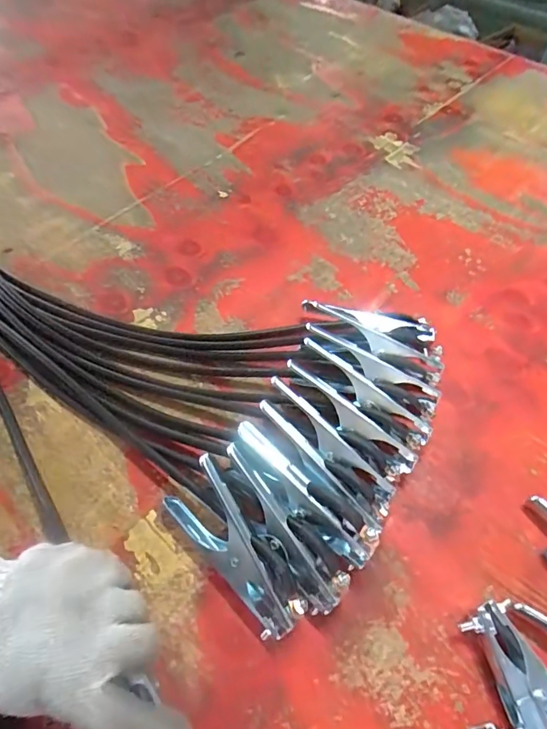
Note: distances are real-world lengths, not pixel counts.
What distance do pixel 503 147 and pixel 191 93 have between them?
51.1cm

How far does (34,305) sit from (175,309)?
0.505 feet

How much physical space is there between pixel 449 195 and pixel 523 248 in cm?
12.8

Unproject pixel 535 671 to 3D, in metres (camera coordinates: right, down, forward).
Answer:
(0.175, 0.205, 0.298)

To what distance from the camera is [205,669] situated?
12.51 inches

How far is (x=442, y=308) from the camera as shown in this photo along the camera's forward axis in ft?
1.639

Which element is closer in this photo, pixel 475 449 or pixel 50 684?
pixel 50 684

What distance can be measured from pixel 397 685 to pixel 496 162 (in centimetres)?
66.5

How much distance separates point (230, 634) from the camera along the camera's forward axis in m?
0.330

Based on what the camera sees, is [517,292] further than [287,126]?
No

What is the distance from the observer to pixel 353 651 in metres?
0.323

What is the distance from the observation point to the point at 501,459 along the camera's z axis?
403mm

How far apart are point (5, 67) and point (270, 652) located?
0.988 metres

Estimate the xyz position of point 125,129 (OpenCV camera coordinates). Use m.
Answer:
(-0.238, -0.376, 0.715)

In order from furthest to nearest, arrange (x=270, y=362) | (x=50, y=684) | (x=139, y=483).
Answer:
(x=270, y=362)
(x=139, y=483)
(x=50, y=684)

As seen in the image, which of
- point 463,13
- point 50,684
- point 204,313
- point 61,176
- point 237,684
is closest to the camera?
point 50,684

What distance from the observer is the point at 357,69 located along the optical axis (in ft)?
2.701

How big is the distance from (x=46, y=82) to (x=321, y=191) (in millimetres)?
545

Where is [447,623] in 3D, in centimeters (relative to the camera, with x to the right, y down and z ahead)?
(12.9, 19.2, 33.1)

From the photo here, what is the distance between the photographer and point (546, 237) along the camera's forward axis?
557mm

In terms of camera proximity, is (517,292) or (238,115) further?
(238,115)

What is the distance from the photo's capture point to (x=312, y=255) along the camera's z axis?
0.551 m

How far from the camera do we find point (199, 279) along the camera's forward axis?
0.531 metres
